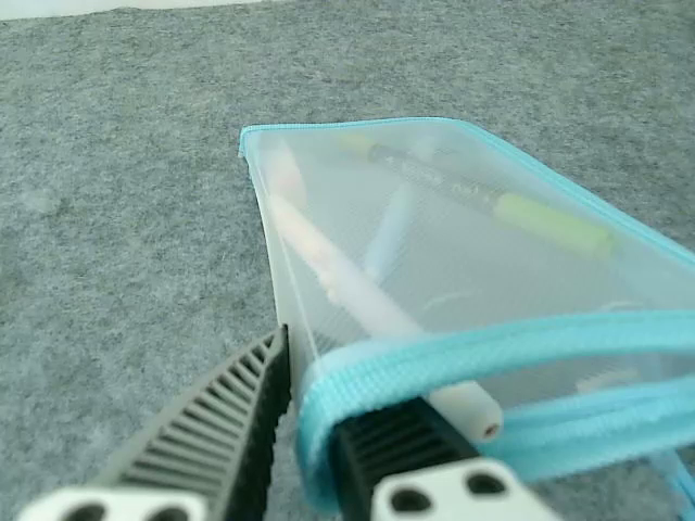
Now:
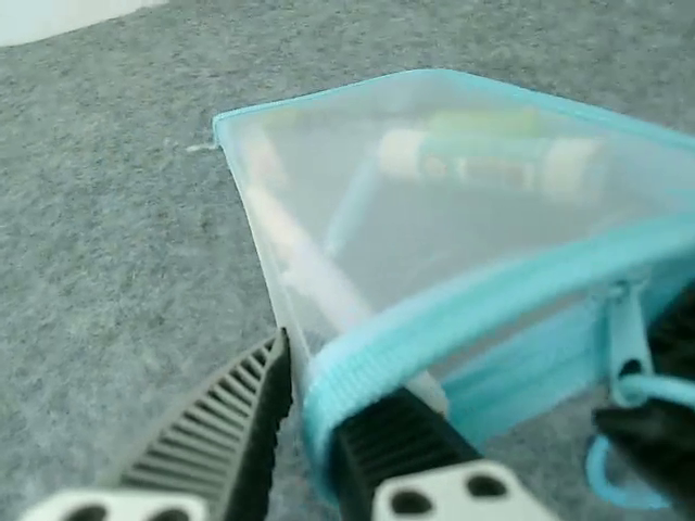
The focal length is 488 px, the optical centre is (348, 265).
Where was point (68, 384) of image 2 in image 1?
[156, 344]
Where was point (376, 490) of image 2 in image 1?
on the gripper
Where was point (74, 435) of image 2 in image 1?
[153, 394]
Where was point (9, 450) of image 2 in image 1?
[87, 393]
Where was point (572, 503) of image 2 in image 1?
out of view
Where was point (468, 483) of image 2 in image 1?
on the gripper
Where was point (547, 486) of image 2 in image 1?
out of view
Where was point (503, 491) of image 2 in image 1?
on the gripper
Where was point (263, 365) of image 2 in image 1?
on the gripper
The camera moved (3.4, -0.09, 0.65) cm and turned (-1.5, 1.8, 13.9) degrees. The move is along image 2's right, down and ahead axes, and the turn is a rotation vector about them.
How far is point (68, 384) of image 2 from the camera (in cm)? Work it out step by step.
Same point in image 1: (156, 344)
Lens distortion: small
Without the rotation = (156, 344) rotated by (1.5, -1.8, -13.9) degrees = (163, 378)
Parallax in x = 163 - 68 = 95 px
Pixels from centre = 163 - 348 = -185 px
Depth = (focal length * move right - pixels from centre * move ahead) / parallax = (488 * 3.4 - (-185) * 0.65) / 95 = (1659.2 - (-120.25)) / 95 = 1779.45 / 95 = 18.7 cm
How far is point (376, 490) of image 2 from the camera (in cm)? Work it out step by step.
Same point in image 1: it moves with the camera, so can't triangulate
Depth: about 7.5 cm
